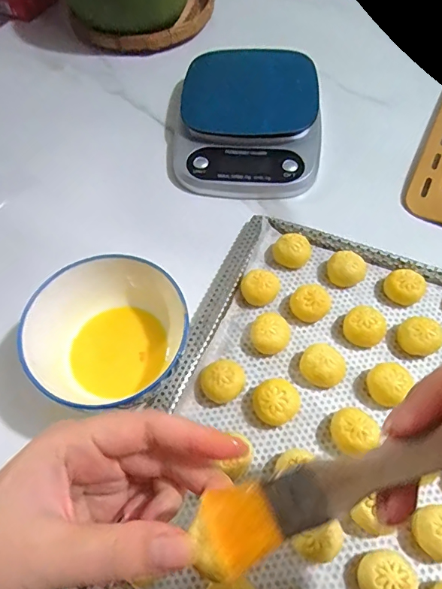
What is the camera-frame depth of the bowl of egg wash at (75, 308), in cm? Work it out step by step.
Opposite edges: (17, 332), (187, 332)
Actual size parallel to the image plane ≈ 12.3 cm
Size in the image = 187 − 17 = 170 px
Focal length ≈ 430 px
Distance = focal length × actual size ÷ size in the image = 430 × 12.3 ÷ 170 = 31.1 cm
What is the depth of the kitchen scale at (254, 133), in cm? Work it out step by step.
Opposite edges: (170, 143), (321, 142)
Actual size parallel to the image plane ≈ 16.0 cm
Size in the image = √((321 − 170)² + (143 − 142)²) = 151 px
Distance = focal length × actual size ÷ size in the image = 430 × 16.0 ÷ 151 = 45.6 cm
